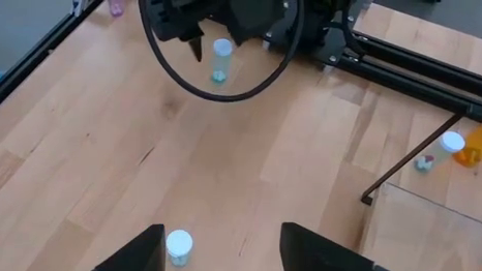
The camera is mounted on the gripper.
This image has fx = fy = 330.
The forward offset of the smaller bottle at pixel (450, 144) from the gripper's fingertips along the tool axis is 0.30 m.
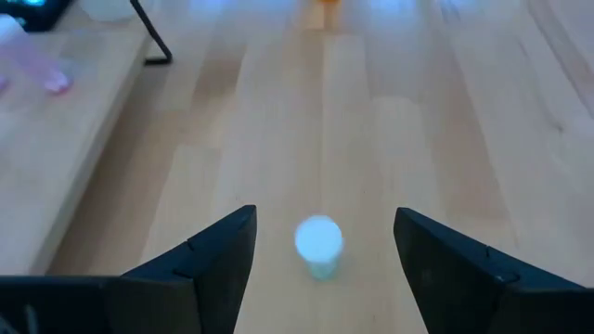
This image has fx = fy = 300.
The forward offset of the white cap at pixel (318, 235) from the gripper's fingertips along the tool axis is 0.05 m.
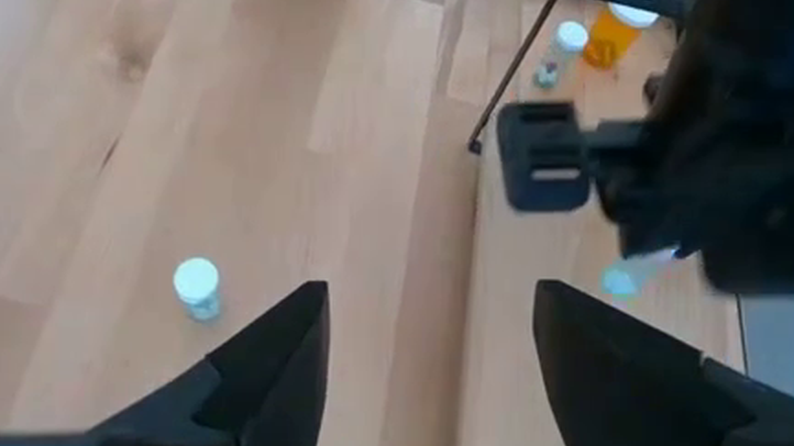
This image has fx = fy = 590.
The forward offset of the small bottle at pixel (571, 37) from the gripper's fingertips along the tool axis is 0.42 m.
